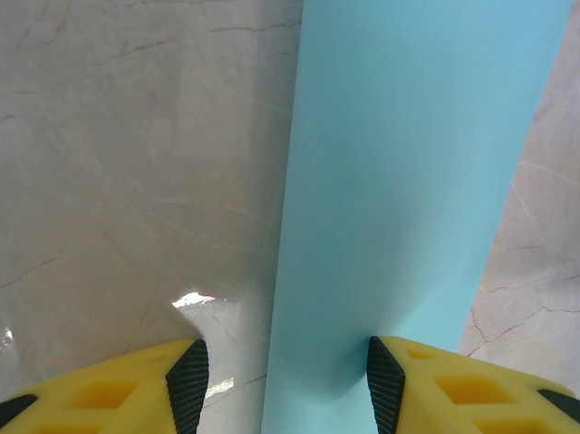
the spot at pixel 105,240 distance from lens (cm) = 7.1
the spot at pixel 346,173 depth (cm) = 8.8
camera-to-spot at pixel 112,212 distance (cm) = 7.0
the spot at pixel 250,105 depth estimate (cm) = 7.5
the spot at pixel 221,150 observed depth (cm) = 7.5
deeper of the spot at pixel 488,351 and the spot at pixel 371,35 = spot at pixel 488,351
